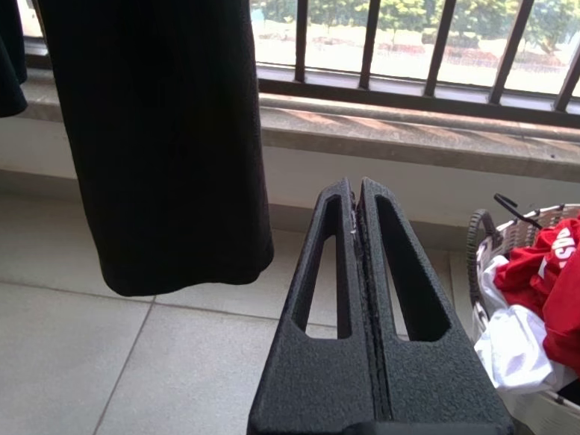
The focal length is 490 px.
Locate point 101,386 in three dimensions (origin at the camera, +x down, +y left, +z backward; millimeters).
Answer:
(296, 331, -858)

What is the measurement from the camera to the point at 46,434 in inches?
31.36

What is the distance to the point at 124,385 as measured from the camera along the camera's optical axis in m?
0.860

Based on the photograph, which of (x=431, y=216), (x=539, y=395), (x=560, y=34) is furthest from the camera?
(x=431, y=216)

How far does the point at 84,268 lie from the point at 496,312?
0.824m

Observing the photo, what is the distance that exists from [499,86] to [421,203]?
27.6 cm

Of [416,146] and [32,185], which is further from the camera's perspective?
[32,185]

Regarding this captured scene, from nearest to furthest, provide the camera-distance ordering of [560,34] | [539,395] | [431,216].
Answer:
[539,395], [560,34], [431,216]

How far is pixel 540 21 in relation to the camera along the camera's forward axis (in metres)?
0.850

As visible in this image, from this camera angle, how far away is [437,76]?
91.7 cm

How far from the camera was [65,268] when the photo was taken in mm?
1039

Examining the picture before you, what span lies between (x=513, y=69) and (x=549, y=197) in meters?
0.267

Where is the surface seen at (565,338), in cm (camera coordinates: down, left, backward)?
(12.3, -28.1, -48.1)

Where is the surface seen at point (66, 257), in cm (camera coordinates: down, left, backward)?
(8.6, 48.1, -105.8)

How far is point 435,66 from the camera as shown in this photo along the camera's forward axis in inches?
35.53

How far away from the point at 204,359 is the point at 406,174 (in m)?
0.528

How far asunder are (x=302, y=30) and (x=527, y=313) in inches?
24.82

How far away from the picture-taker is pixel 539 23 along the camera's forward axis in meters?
0.855

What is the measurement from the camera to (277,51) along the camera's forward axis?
97.9cm

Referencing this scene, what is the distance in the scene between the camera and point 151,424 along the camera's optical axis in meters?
0.811

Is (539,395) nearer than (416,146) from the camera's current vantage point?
Yes

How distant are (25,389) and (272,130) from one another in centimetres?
64.0

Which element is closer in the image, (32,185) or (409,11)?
(409,11)
